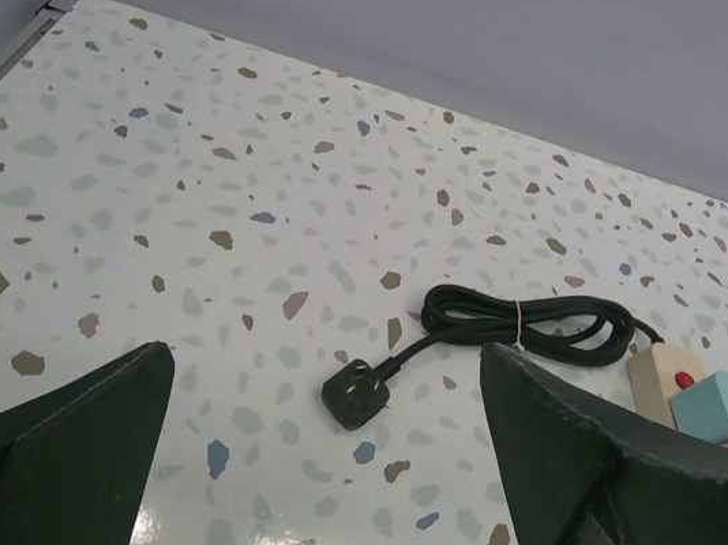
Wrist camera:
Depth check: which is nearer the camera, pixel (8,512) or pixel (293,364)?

pixel (8,512)

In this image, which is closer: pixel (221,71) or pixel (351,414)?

pixel (351,414)

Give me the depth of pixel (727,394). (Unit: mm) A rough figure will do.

342 millimetres

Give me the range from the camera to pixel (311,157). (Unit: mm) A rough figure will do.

465 millimetres

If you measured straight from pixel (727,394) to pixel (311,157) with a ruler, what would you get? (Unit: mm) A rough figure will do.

353 millimetres

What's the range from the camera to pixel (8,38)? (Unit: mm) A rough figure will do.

472 millimetres

